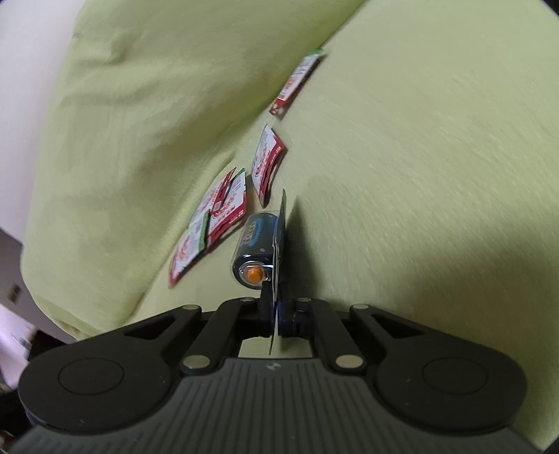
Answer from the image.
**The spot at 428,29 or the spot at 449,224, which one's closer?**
The spot at 449,224 is in front.

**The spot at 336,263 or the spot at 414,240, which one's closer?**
The spot at 414,240 is in front.

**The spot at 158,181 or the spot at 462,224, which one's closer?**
The spot at 462,224 is in front.

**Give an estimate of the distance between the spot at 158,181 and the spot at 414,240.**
Straight line: 442 millimeters.

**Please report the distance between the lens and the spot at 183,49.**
345 millimeters.

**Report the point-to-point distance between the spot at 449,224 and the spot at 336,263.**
~67 millimeters

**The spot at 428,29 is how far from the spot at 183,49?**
Around 354 millimeters.

